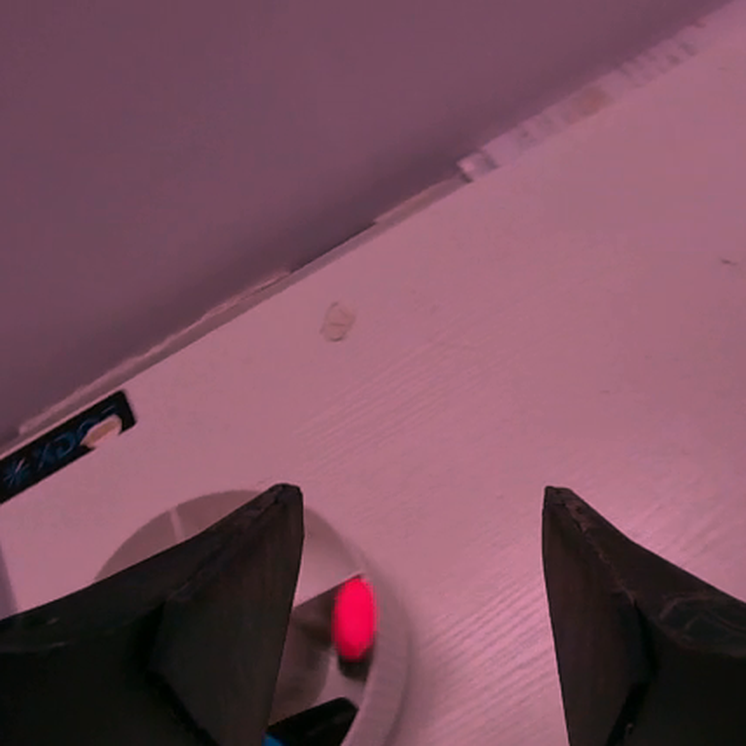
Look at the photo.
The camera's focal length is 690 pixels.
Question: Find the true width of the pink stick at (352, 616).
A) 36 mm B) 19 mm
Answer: B

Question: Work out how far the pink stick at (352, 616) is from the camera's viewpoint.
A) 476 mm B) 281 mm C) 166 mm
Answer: B

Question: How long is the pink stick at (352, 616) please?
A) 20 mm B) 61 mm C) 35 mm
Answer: C

